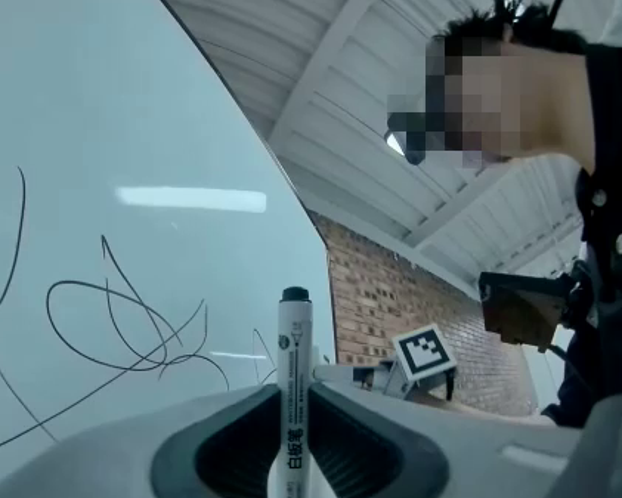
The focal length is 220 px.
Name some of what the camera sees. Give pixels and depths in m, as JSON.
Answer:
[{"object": "white board marker", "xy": [290, 414], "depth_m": 0.088}]

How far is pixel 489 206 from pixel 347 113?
158.1 centimetres

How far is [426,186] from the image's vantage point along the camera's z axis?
1796 millimetres

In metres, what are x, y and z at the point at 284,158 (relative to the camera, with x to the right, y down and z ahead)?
(-0.185, -0.656, 1.580)

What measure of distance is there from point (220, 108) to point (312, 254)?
37.3 cm

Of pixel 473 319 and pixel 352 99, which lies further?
pixel 473 319

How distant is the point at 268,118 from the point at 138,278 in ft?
5.031

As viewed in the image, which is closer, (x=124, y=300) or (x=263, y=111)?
(x=124, y=300)

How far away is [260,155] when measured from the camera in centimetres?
44.4

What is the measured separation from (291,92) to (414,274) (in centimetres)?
167.8

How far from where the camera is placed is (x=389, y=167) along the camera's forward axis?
167.6 centimetres

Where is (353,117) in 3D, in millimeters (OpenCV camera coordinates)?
(289, -882, 1410)

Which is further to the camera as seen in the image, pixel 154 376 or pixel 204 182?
pixel 204 182

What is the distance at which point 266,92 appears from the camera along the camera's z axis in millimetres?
1260

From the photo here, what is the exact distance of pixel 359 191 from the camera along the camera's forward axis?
5.933 feet

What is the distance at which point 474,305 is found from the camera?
7.719ft

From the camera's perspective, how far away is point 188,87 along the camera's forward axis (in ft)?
0.864

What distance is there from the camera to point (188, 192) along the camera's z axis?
20.8 cm
